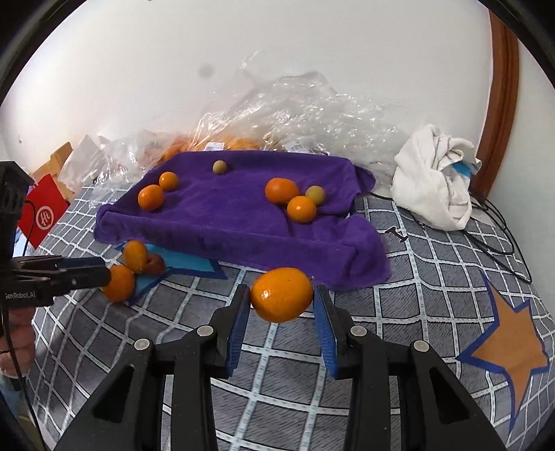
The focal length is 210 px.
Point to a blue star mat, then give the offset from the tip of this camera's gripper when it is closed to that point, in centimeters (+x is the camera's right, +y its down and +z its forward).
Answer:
(187,260), offset (-10.1, -1.0, 8.5)

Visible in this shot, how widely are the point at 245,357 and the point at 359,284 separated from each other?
0.12 metres

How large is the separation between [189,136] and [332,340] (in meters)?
0.52

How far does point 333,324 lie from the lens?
8.2 centimetres

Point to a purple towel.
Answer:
[243,215]

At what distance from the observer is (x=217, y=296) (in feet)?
0.60

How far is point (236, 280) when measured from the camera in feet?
0.64

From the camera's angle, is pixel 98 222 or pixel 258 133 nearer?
pixel 98 222

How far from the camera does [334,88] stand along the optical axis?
0.36 meters

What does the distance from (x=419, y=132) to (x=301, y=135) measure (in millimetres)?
213

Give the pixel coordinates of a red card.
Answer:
[42, 212]

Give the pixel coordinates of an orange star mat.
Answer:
[510, 343]

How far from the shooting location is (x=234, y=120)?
40.8 centimetres

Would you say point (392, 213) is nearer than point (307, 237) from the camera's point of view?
No

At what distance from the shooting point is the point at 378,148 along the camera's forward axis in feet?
1.20

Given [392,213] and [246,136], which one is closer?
[392,213]

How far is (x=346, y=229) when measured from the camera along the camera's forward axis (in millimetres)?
200

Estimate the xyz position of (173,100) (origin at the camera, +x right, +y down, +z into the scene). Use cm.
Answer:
(-27.5, -34.8, 41.9)

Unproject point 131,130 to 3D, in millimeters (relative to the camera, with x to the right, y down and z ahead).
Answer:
(-474, -333, 493)

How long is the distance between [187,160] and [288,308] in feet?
1.20

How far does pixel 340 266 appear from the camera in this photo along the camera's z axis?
0.569 ft
